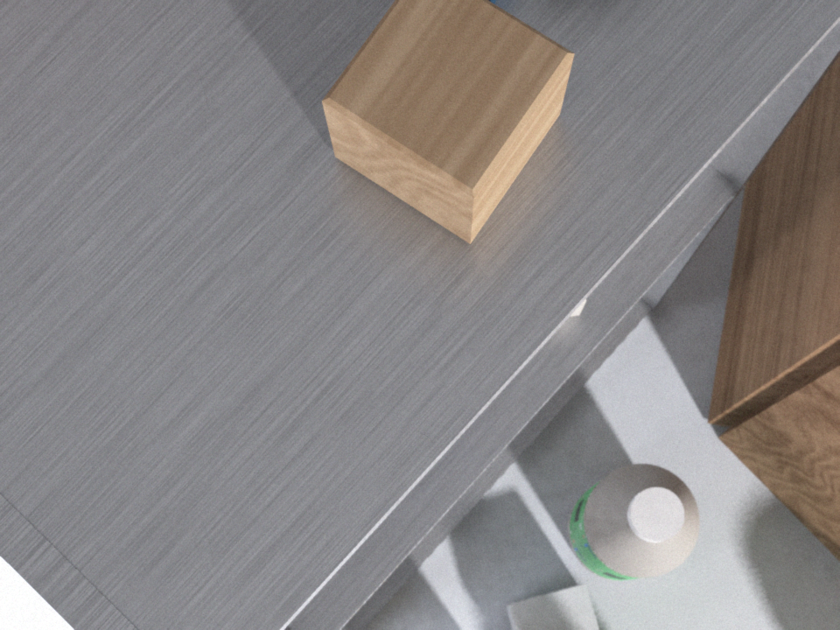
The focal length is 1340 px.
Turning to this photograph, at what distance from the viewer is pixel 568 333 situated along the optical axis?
656 mm

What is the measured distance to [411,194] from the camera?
0.368 metres

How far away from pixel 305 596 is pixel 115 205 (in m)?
0.123

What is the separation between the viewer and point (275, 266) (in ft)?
1.239

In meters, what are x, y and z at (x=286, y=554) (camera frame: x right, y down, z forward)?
(-0.036, 0.064, 0.361)

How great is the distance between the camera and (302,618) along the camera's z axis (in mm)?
630

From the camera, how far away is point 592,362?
3.069 feet

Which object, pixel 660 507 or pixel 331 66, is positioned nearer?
pixel 331 66

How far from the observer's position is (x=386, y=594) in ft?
2.968

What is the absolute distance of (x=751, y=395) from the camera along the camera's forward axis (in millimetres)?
805

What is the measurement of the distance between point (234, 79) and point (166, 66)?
0.020 meters

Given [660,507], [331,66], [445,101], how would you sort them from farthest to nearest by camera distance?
[660,507], [331,66], [445,101]

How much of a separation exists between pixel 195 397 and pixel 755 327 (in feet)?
1.742

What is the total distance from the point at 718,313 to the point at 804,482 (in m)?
0.156

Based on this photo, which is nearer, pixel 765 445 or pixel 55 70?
pixel 55 70

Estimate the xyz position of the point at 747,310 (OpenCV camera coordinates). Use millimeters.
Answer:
(212, -3, 865)

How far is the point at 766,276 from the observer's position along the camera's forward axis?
82.6 cm

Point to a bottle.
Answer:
(634, 523)
